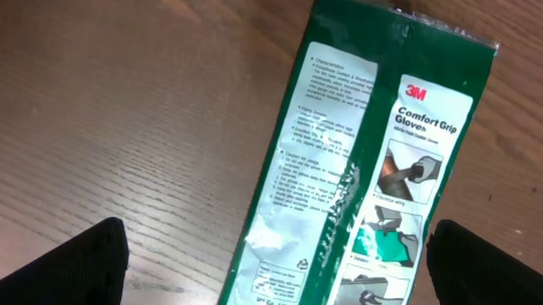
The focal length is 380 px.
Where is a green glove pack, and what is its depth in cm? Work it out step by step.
Pixel: (389, 76)
Opposite edges: (269, 148), (436, 203)
Span in pixels = sqrt((436 - 269)^2 + (203 - 148)^2) = 176 px
Physical span ≈ 13.2 cm
Distance = focal length * physical span / span in pixels = 380 * 13.2 / 176 = 28.5 cm
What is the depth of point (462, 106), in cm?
27.3
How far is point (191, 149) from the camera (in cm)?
26.6
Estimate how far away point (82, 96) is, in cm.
25.6
